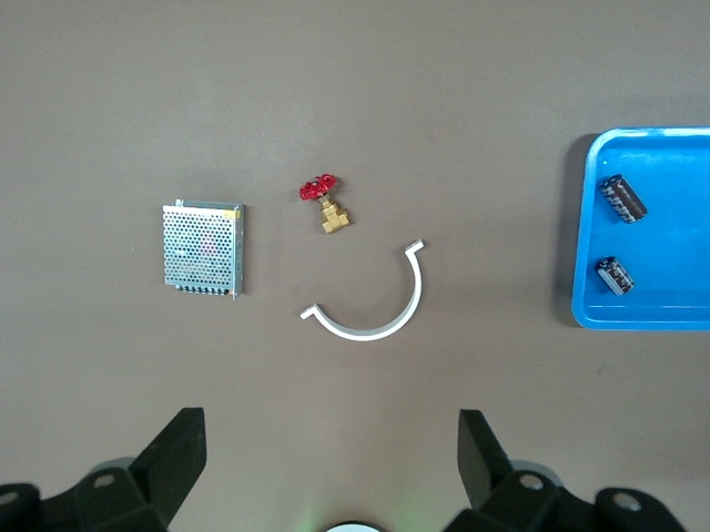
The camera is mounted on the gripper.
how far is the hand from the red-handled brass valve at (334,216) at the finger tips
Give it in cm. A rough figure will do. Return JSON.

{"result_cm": 43}

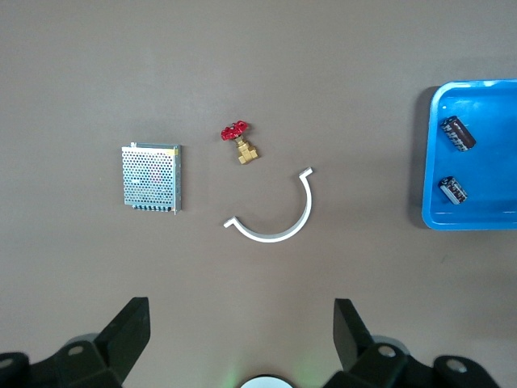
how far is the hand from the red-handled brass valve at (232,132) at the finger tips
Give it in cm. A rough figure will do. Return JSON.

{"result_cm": 42}

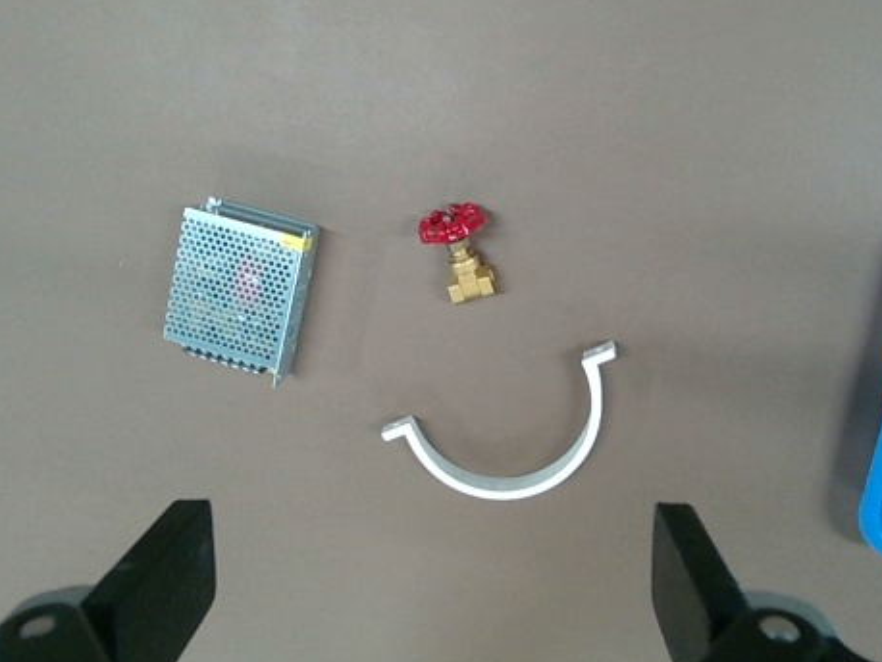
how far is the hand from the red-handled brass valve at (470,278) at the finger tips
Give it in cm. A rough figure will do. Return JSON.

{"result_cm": 41}

